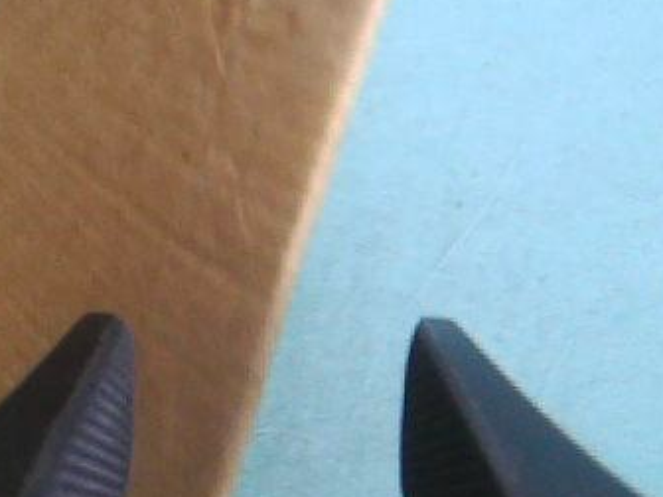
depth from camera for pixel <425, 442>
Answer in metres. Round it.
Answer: 0.11 meters
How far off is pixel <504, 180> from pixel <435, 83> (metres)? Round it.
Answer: 0.03 meters
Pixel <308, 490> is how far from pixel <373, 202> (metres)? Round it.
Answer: 0.08 meters
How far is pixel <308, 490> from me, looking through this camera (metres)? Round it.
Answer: 0.27 meters
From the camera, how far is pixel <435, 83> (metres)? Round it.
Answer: 0.26 meters
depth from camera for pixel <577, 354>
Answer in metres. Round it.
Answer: 0.28 meters
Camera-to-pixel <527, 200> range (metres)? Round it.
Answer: 0.27 meters
